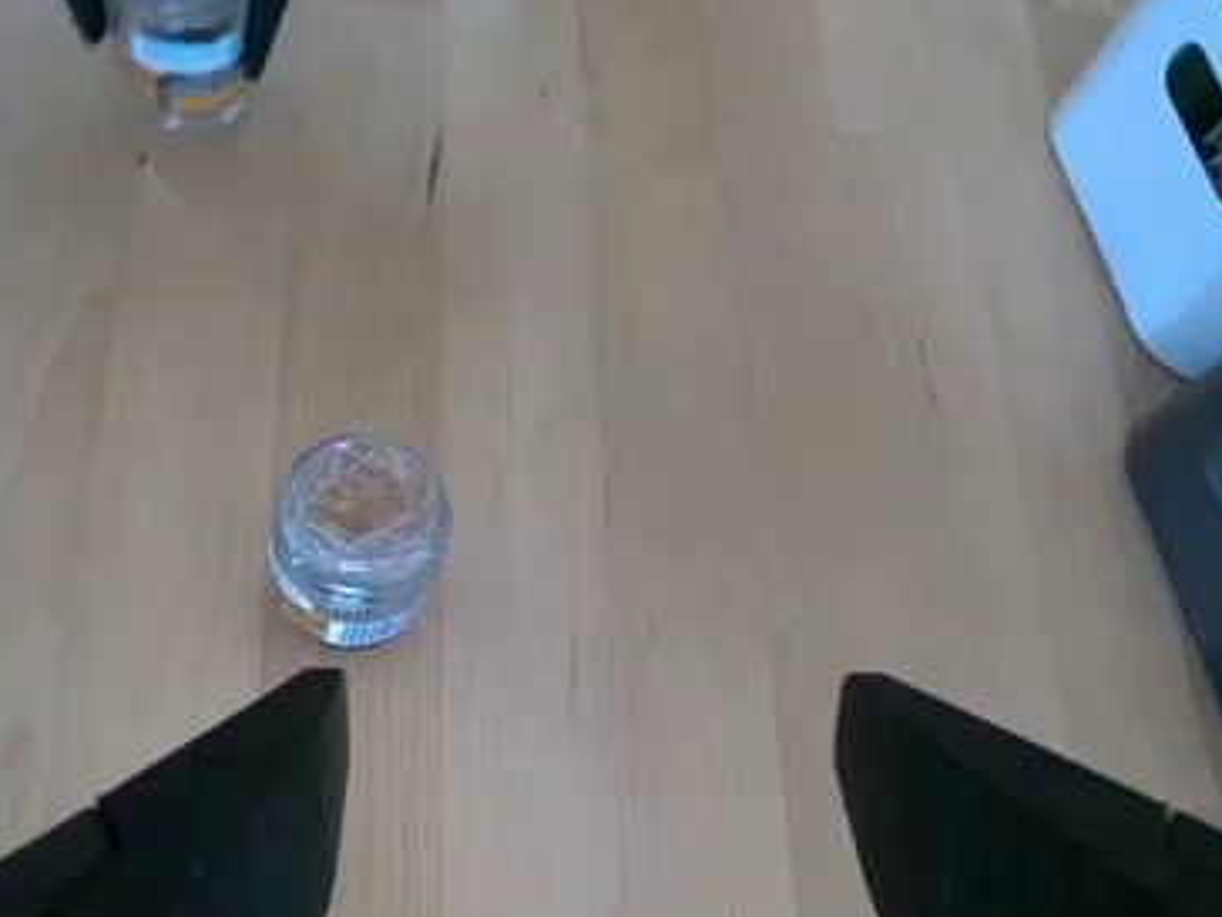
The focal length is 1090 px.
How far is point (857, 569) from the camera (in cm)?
32.6
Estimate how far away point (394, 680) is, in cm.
28.6
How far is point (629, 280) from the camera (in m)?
0.346
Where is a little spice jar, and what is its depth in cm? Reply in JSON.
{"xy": [360, 502], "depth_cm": 24.1}
